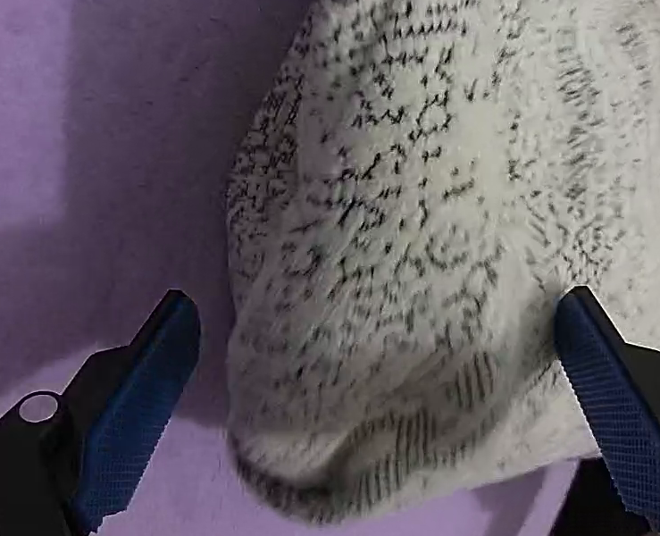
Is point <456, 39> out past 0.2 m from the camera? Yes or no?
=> no
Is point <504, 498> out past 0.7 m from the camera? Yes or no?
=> no
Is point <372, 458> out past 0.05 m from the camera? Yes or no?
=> yes
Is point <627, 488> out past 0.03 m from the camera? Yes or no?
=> yes
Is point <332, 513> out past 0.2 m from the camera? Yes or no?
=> no
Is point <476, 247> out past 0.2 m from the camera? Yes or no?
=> no
